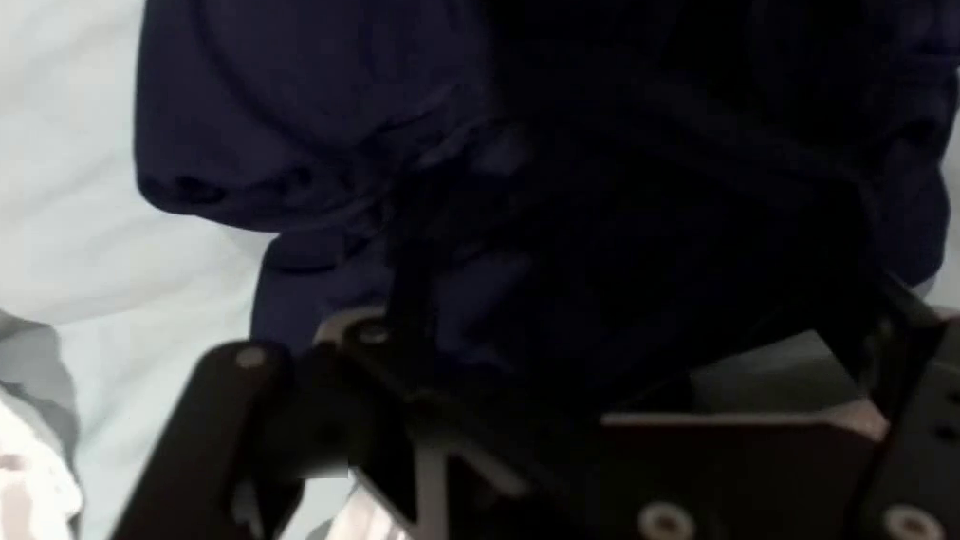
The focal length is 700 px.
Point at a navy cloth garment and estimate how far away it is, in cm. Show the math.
Location: (584, 68)
Endpoints: (136, 128), (950, 128)
Size in pixels = 950 − 136 = 814 px
Physical size ≈ 23.3 cm
Distance from the camera = focal length × physical size ÷ size in pixels = 700 × 23.3 ÷ 814 = 20.0 cm
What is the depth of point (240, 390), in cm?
10.0
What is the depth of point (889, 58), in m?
0.193
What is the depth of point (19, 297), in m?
0.299
